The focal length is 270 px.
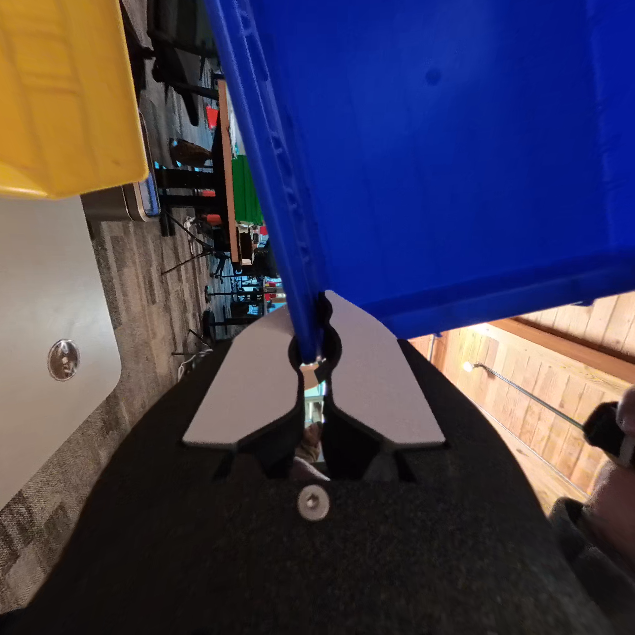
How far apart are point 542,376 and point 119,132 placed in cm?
344.0

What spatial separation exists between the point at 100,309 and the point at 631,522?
43.9 centimetres

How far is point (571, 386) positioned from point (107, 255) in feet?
11.882

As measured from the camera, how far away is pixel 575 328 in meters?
2.322

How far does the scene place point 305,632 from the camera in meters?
0.036

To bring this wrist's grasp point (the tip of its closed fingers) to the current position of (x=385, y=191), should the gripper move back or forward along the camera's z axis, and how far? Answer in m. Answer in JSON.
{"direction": "forward", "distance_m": 0.033}

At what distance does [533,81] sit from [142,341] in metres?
2.115

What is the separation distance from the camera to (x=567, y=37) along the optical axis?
154 millimetres

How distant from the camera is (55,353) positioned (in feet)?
0.716

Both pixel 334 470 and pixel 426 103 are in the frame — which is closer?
pixel 426 103

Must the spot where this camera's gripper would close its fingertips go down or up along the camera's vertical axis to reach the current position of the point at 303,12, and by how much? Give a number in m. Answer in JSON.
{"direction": "up", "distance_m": 0.174}

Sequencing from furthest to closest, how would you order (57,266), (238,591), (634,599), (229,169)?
1. (229,169)
2. (57,266)
3. (634,599)
4. (238,591)

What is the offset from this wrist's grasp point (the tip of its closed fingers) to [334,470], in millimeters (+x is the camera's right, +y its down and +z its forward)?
(14, 127, 60)

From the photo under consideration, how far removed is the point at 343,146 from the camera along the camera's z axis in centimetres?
17.2

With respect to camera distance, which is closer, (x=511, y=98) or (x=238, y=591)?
(x=238, y=591)

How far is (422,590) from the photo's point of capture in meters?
0.039

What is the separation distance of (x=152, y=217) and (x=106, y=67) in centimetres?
117.0

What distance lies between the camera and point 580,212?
17.1cm

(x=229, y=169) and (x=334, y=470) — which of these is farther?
(x=229, y=169)

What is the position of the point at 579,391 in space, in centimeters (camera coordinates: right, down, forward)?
(226.5, 63.9, 230.5)

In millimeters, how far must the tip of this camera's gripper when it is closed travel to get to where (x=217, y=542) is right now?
111

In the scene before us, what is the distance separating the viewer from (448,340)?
13.065ft

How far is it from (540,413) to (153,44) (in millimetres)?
4115

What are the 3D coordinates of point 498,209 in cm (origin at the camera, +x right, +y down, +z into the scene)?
(11.8, -7.1, 17.4)

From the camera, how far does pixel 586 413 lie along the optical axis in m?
2.286

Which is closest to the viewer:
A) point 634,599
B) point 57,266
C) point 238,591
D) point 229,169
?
point 238,591

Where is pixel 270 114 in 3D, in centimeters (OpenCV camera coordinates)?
(-2.2, -9.5, 12.4)
